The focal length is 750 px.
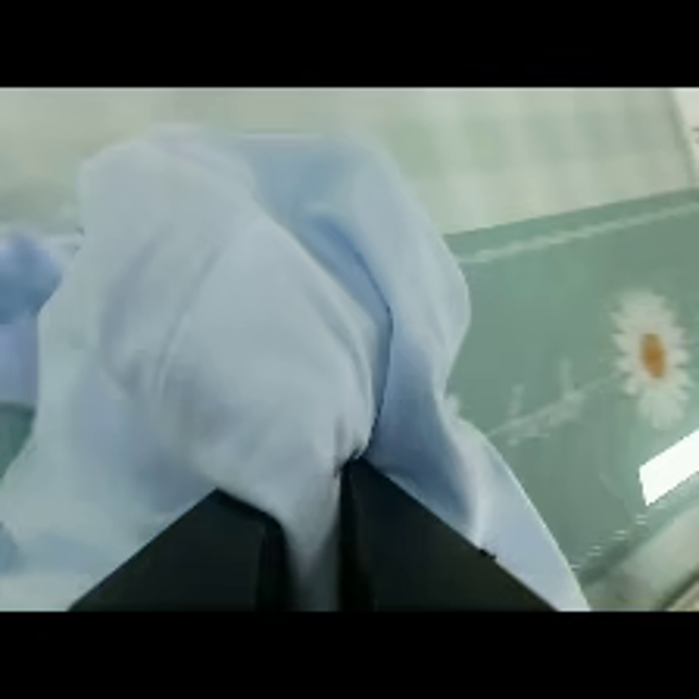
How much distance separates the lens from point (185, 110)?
38.9 centimetres

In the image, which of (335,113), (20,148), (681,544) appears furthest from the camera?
(681,544)

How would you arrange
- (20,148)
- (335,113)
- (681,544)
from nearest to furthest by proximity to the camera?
(20,148) → (335,113) → (681,544)

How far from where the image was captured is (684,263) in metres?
0.702

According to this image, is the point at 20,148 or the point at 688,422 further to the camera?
the point at 688,422

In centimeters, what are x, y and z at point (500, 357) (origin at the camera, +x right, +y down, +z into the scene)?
(11.9, -0.3, 51.1)

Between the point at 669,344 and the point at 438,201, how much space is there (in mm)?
295

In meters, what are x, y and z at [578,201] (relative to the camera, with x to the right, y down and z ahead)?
(0.206, -0.131, 0.610)

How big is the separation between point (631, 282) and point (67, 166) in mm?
481

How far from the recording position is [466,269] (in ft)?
1.660

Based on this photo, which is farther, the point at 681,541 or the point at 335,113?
the point at 681,541

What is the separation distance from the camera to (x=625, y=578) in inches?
22.22

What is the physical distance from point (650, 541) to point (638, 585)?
0.039 meters

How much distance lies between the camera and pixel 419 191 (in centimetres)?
49.2

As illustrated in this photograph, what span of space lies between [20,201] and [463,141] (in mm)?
320

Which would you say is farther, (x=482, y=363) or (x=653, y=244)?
(x=653, y=244)

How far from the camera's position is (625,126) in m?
0.674

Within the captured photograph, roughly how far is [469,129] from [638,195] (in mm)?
220

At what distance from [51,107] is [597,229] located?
0.445 m

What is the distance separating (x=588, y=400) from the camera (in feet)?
1.863

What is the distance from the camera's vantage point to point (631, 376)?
614 millimetres

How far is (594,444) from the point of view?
564 millimetres

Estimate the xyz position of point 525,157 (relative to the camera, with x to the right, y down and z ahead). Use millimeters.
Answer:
(153, -157, 574)
